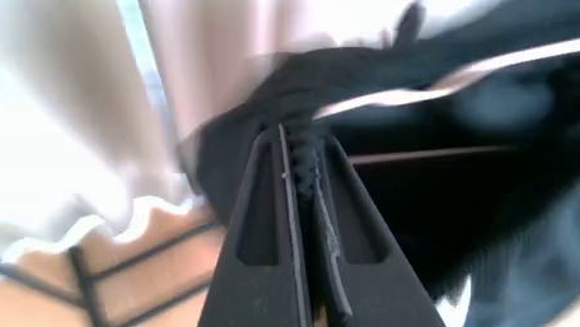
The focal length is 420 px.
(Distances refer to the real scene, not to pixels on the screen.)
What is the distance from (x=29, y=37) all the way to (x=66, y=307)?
847mm

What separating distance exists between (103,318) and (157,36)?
82.0 cm

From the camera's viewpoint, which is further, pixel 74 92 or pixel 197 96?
pixel 197 96

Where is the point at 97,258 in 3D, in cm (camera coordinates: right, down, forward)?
(-57.2, 28.3, 119.2)

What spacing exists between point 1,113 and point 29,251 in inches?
26.94

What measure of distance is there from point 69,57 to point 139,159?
40.6 cm

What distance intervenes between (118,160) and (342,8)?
2.052ft

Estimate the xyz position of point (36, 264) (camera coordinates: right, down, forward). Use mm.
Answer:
(-750, 297, 1171)

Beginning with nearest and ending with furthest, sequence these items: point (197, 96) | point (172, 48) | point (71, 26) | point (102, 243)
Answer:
point (71, 26)
point (172, 48)
point (197, 96)
point (102, 243)

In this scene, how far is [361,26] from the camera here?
0.942m

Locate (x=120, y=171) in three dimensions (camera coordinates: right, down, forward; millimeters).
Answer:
(-428, 19, 1015)

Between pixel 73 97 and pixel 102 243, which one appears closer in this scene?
pixel 73 97

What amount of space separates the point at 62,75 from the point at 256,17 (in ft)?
1.226

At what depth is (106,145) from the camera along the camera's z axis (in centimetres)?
90.1

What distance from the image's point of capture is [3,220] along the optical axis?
95.9cm

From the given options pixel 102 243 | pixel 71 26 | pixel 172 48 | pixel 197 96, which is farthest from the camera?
pixel 102 243

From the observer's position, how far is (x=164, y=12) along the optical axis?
2.237ft

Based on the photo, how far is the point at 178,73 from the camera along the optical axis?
826 millimetres

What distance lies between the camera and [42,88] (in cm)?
66.1

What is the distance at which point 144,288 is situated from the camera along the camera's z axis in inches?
46.08

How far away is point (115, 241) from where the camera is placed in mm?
1221

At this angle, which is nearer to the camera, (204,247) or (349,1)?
(349,1)

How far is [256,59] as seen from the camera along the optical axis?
2.946 feet
